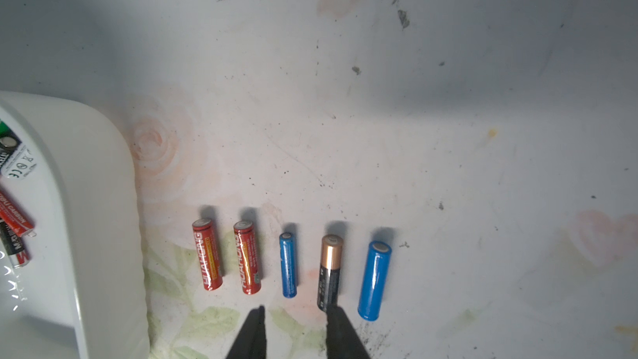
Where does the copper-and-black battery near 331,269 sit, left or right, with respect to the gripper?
right
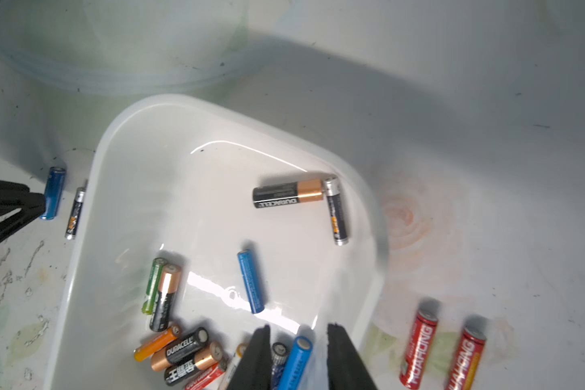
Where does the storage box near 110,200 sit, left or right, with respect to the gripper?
left
